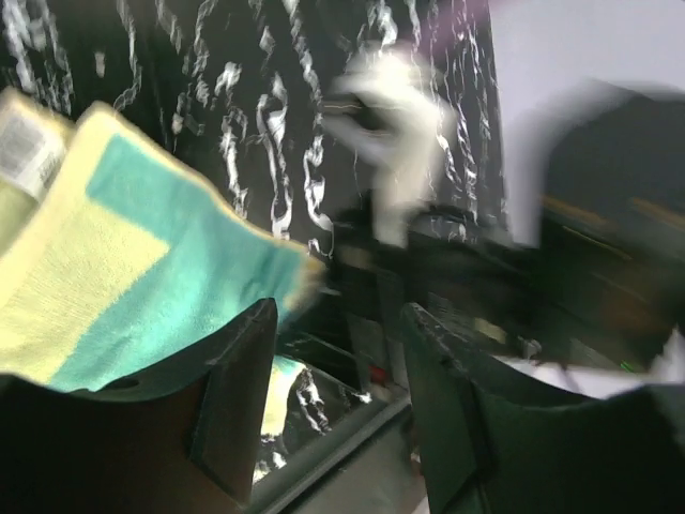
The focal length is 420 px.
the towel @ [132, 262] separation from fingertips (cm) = 14.2
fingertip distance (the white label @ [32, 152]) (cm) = 17.6
